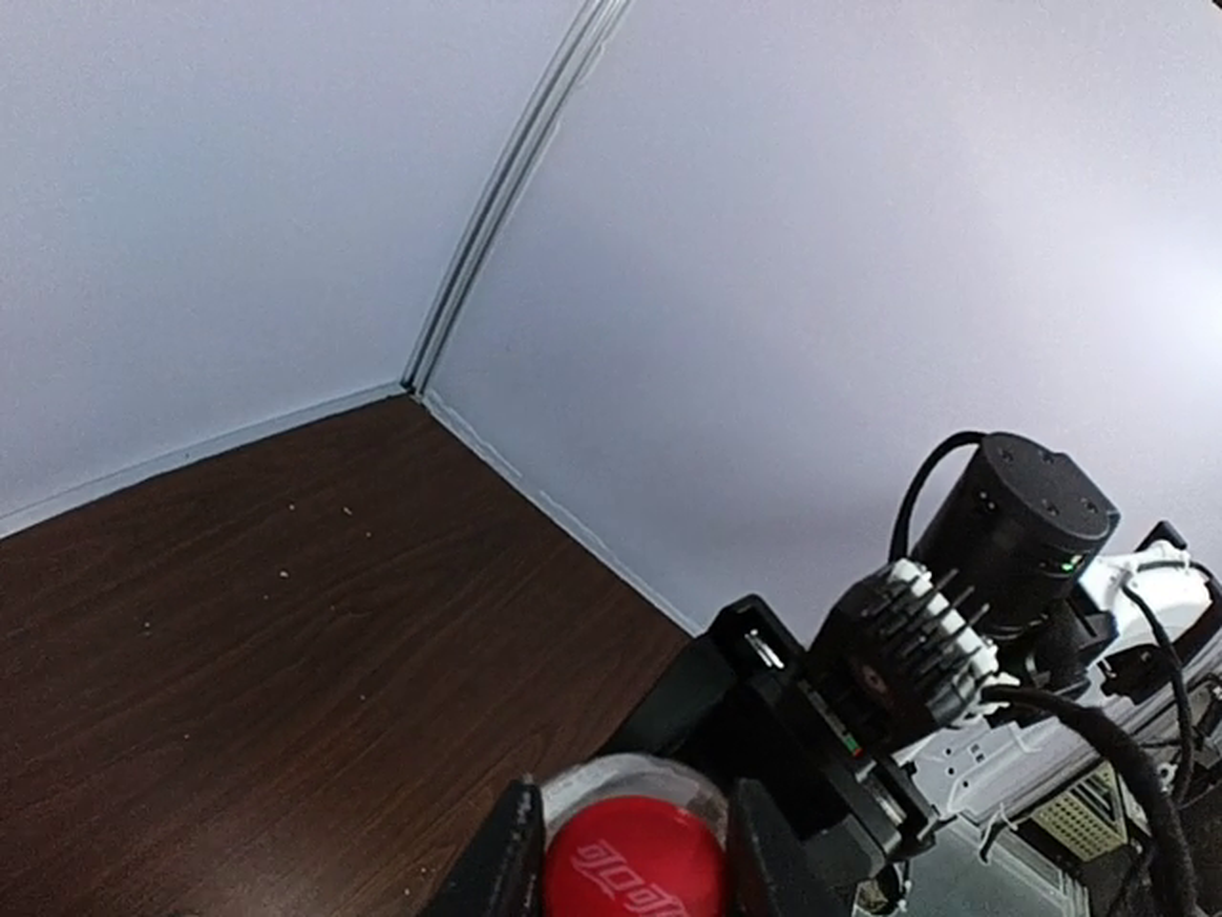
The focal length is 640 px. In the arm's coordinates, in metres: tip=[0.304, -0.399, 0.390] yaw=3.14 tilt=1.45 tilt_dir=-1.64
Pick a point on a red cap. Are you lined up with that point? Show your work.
Red cap: pixel (634, 854)
Spot straight below the gripper: (634, 811)
Gap right in the picture ≈ -0.009 m
Gap up in the picture ≈ -0.016 m
Picture right, in the arm's axes = (cos(yaw), sin(yaw)) = (cos(3.14), sin(3.14)) = (-1.000, 0.002)
Picture up, in the arm's axes = (-sin(yaw), cos(yaw)) = (-0.002, -1.000)
Move = gap right * picture right + gap up * picture up = -0.009 * (-1.000, 0.002) + (-0.016) * (-0.002, -1.000) = (0.009, 0.016) m
Target = tip + move = (0.304, -0.399) + (0.009, 0.016) = (0.313, -0.383) m
Distance to move = sqrt(0.009^2 + 0.016^2) = 0.018 m
Lined up (within 0.02 m)? 0.018 < 0.02, so yes
